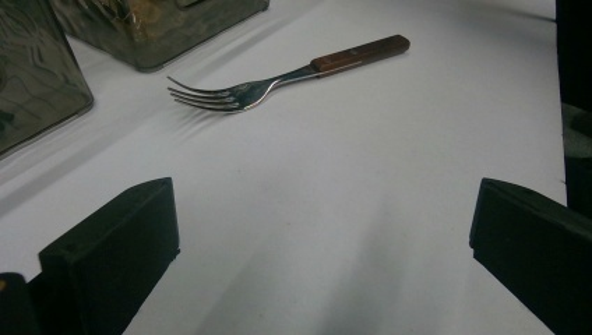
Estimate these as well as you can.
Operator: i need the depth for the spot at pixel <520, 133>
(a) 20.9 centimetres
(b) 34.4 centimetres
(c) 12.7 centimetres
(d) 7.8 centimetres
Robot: a
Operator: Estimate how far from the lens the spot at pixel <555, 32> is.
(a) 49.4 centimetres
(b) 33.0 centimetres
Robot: b
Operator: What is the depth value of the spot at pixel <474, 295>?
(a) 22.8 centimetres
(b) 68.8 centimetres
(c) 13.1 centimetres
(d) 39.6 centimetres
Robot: c
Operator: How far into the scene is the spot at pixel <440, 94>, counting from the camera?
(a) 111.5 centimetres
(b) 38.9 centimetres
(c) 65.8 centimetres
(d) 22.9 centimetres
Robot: d
